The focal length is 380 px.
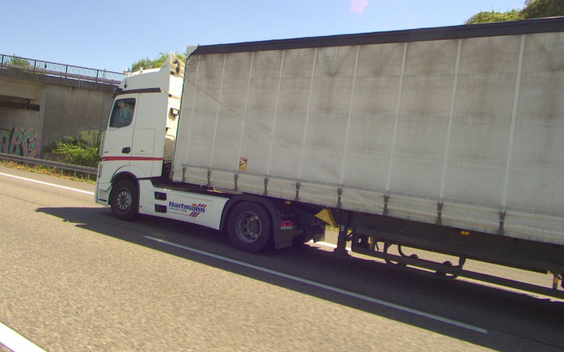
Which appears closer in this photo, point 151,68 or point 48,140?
point 151,68

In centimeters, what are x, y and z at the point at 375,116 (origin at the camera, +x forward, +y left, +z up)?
(627, -153, 94)

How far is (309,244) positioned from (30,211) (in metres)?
6.71

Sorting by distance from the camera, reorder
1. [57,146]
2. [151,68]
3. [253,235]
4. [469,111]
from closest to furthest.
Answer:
[469,111]
[253,235]
[151,68]
[57,146]

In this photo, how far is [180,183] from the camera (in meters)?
8.59

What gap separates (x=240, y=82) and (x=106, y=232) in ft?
13.0

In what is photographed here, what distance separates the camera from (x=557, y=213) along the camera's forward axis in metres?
5.08

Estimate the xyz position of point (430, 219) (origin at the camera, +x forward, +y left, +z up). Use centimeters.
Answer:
(576, -222, -63)

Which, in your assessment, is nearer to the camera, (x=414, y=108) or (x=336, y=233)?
(x=414, y=108)

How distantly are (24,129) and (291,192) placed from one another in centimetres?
3072

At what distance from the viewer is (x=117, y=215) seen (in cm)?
987

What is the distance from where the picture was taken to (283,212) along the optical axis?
6.95 m

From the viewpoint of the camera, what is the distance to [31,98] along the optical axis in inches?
1135

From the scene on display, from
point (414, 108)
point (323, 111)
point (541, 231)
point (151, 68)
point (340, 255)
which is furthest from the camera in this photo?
point (151, 68)

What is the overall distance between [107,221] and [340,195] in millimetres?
5719

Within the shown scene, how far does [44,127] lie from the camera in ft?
91.3

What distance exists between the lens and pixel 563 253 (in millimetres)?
5485

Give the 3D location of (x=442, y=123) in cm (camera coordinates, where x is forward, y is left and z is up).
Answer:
(581, -242, 77)

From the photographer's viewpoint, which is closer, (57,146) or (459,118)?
(459,118)

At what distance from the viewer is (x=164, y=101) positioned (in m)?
8.63

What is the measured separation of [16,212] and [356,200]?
7586 mm

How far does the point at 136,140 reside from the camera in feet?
29.6

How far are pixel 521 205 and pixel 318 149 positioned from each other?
3087mm
